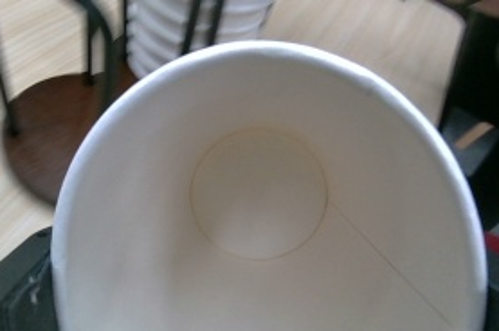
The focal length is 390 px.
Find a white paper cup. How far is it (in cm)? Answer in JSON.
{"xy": [258, 193], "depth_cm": 14.2}
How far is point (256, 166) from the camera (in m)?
0.137
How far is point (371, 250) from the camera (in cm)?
10.1
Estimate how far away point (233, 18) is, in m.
0.228
